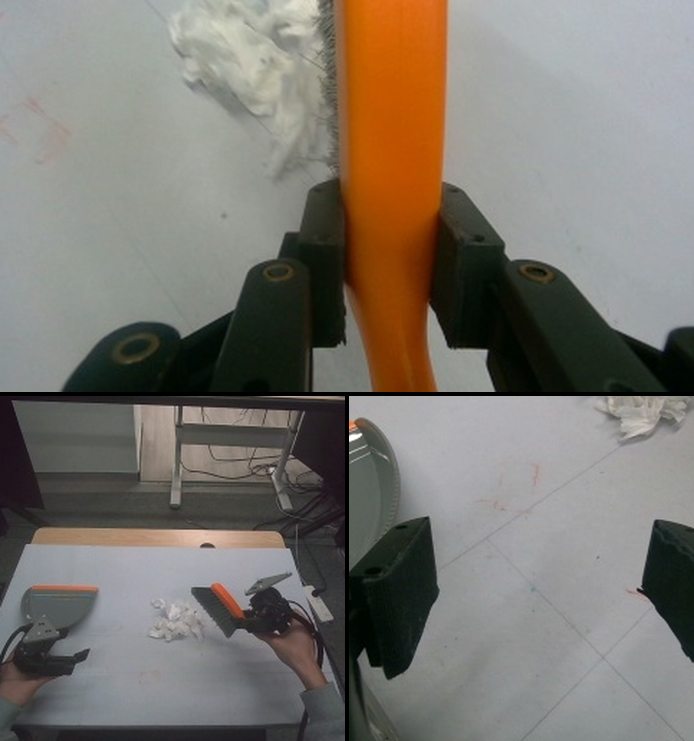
Input: Tell me how far into the scene the paper located at (249, 69) sits, measured from the camera. Give it in cm. Just the number.
Output: 22.4
Input: Quick one: depth of the spot at pixel (509, 14), in cm? Just the number.
Output: 22.6
Input: From this vantage point, how far off is the spot at pixel (579, 99), in cm? Just the number.
Output: 20.7
Input: Length of the straight line joining the paper located at (249, 69) and the spot at pixel (509, 14), in cm? Just the number.
Output: 15.8
Input: Give me the depth of the spot at pixel (601, 262). Give it in cm. Just the number.
Output: 18.1
Input: What's the straight distance from the spot at pixel (154, 173) over to the spot at pixel (189, 5), in cm? Just the number.
Output: 11.4
